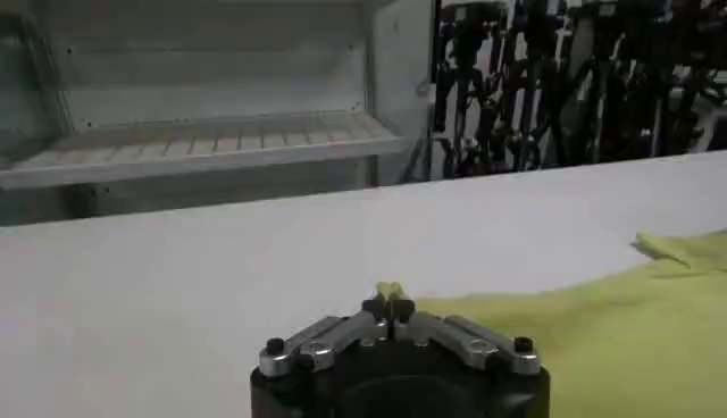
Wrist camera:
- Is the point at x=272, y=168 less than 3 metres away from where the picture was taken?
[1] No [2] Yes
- 2
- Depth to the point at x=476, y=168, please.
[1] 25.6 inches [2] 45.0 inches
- 2
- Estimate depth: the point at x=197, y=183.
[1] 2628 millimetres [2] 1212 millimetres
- 2
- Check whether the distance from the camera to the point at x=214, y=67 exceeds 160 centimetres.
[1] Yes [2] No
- 2
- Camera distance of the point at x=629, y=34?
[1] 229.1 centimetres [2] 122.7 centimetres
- 2
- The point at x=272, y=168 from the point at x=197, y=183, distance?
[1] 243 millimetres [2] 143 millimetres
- 1
